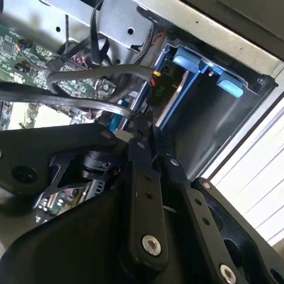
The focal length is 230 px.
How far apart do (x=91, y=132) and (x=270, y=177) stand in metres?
0.350

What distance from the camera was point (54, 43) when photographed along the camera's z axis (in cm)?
29.0

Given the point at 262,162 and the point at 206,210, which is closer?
the point at 206,210

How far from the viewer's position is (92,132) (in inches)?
4.14

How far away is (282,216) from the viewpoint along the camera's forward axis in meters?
0.406

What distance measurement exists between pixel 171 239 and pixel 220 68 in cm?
11.5

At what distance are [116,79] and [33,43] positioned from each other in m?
0.110

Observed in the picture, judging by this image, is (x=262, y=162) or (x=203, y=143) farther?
(x=262, y=162)

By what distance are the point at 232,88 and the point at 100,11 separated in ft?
0.400

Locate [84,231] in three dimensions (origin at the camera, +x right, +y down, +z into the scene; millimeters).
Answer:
(-17, 26, 67)

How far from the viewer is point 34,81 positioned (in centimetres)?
30.3

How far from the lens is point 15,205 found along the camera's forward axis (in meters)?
0.064

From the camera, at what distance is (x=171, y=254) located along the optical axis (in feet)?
0.235

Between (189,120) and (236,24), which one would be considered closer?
(236,24)

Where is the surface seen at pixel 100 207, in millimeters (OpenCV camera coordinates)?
(-14, 22, 78)

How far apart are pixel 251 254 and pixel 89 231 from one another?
0.060 metres

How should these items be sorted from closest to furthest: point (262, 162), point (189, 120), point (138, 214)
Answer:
1. point (138, 214)
2. point (189, 120)
3. point (262, 162)

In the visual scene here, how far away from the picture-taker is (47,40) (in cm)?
28.8

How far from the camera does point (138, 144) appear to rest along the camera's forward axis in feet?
0.383

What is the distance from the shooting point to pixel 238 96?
14.8 centimetres

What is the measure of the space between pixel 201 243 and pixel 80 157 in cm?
5.9

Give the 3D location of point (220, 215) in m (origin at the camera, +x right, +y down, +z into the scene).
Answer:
(0.034, 0.032, 0.103)

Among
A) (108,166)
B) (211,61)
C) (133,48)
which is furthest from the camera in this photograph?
(133,48)
